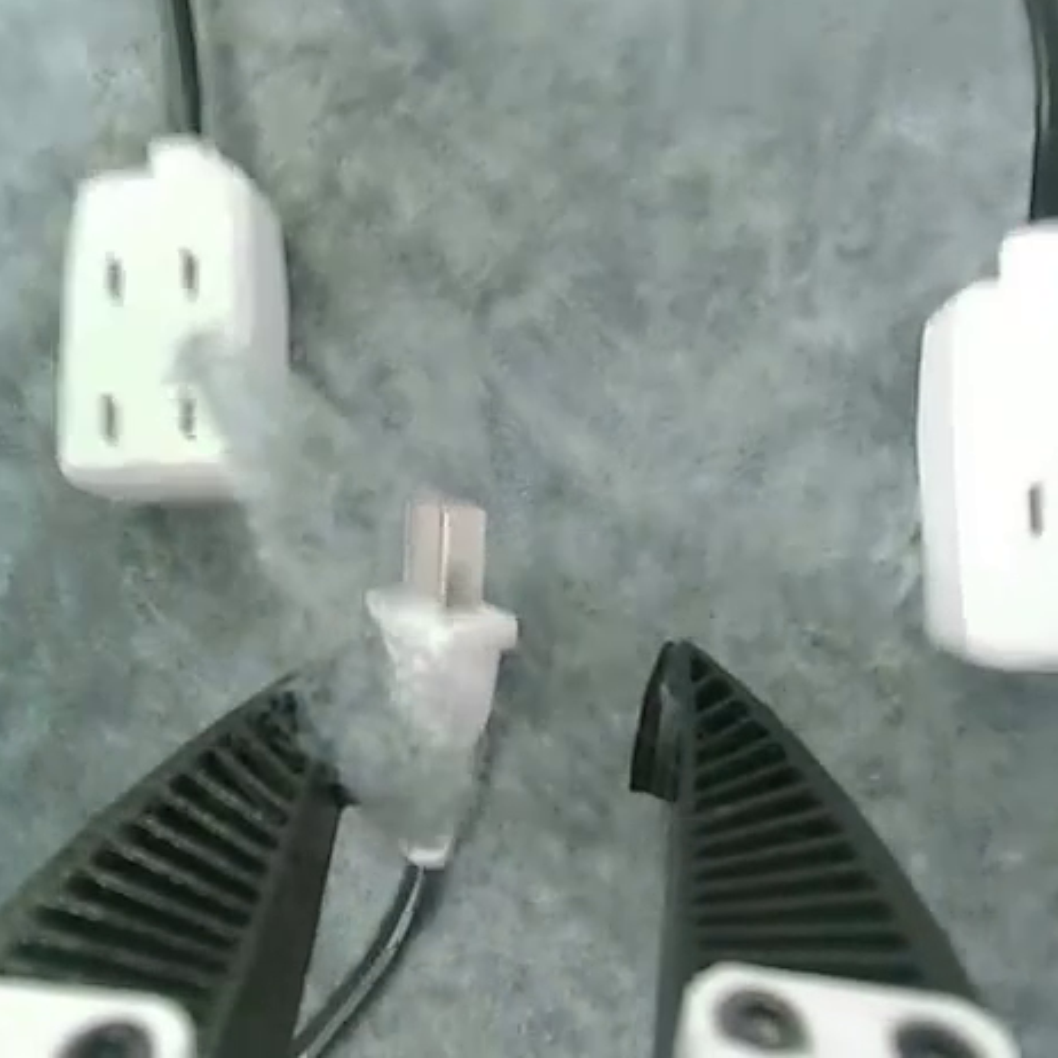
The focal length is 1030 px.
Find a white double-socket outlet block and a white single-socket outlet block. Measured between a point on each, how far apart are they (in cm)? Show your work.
White double-socket outlet block: at (166, 337), depth: about 15.2 cm
White single-socket outlet block: at (1056, 475), depth: about 12.6 cm
Offset in the image plane: about 11.8 cm
Depth offset = 15.2 - 12.6 = 2.6 cm
Straight-line distance = sqrt(offset in the image plane^2 + depth offset^2) = sqrt(11.8^2 + 2.6^2) = 12.1 cm
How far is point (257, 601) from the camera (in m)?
0.16
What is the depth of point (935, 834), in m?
0.14
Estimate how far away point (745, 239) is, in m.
0.16
